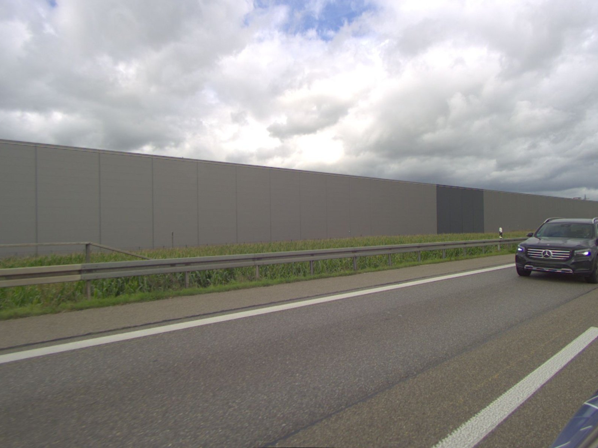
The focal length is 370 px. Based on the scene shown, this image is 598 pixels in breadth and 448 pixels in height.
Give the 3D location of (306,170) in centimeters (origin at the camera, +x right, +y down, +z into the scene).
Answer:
(158, -1064, 7652)

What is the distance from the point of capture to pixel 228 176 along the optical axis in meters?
65.4

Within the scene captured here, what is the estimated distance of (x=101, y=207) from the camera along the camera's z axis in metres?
52.9

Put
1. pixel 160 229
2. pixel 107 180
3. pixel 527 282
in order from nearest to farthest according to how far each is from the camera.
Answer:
pixel 527 282 < pixel 107 180 < pixel 160 229

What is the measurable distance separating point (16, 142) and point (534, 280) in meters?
57.2

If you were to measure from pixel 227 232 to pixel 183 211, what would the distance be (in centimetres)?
876

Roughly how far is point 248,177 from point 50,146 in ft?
100

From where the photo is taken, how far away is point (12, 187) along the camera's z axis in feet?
153

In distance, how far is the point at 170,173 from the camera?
59195mm

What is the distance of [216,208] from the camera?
64.1m

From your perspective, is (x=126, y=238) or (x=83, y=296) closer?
(x=83, y=296)

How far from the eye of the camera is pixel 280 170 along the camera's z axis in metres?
72.7

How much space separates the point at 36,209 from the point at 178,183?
19.3m

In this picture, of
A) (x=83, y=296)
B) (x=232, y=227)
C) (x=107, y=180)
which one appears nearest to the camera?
(x=83, y=296)

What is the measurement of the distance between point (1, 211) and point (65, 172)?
859 cm

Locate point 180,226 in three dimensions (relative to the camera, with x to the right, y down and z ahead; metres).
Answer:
(-19.21, 0.30, 60.08)

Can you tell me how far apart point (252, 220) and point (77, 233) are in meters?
28.2

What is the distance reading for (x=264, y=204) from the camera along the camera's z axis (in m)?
70.2

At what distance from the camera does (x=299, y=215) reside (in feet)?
247

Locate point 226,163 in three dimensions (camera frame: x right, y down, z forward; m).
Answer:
(-12.84, -10.28, 65.15)

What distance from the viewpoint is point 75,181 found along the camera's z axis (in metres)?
50.8

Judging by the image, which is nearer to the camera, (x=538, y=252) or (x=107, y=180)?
(x=538, y=252)

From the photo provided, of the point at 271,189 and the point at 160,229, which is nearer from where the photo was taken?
the point at 160,229
